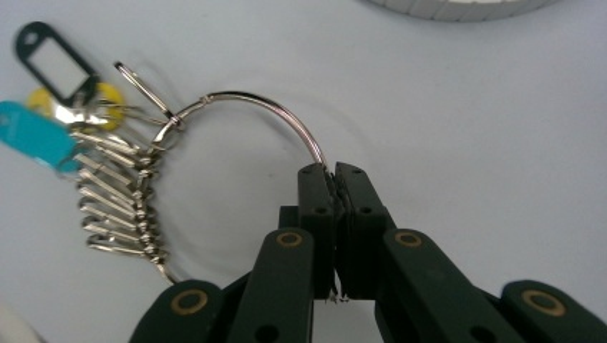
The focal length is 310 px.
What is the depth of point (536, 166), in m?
0.128
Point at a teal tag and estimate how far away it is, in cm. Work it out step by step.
Location: (36, 135)
Opposite edges: (28, 154), (47, 117)
Apparent size = √((47 − 28)² + (154 − 117)²) = 42 px
Physical size ≈ 1.9 cm
Depth = focal length × physical size ÷ apparent size = 310 × 1.9 ÷ 42 = 14.0 cm
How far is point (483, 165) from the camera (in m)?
0.130
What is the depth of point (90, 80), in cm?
13.5
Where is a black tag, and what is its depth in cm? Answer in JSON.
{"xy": [55, 60], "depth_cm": 13.8}
